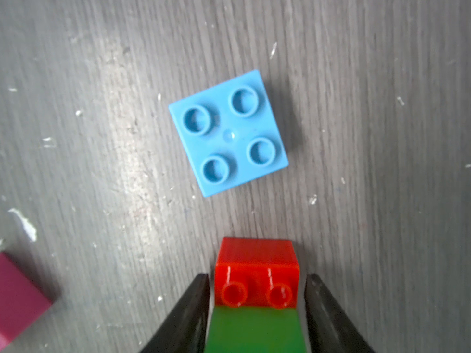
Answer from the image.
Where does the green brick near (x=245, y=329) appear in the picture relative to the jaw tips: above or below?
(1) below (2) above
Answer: (1) below
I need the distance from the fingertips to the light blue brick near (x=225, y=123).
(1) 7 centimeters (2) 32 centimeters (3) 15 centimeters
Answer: (1) 7 centimeters
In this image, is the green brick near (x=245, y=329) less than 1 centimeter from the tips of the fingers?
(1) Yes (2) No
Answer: (2) No
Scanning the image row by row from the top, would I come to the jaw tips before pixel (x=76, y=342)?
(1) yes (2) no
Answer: (1) yes
